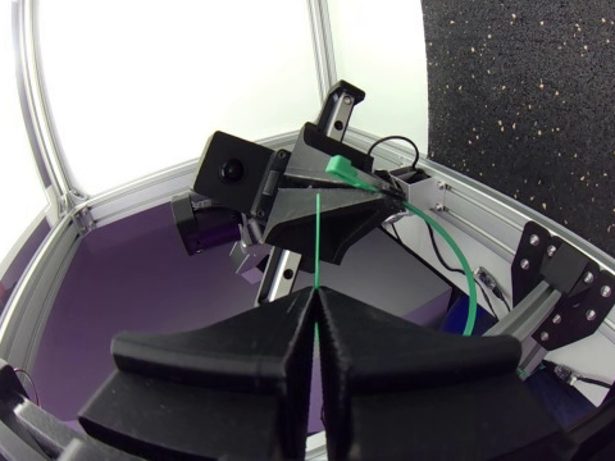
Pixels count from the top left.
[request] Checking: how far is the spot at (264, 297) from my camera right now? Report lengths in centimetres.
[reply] 18
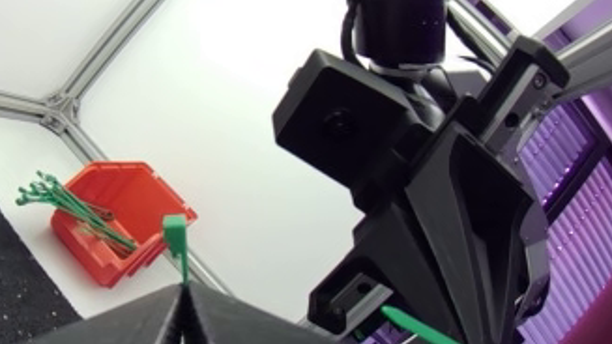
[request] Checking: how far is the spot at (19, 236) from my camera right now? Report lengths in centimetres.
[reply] 46
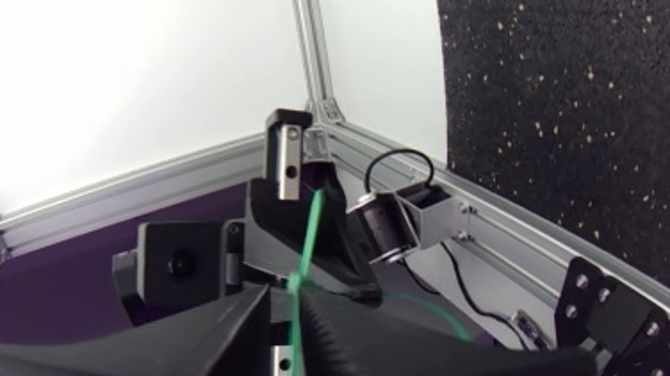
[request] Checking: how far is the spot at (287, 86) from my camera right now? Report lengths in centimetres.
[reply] 79
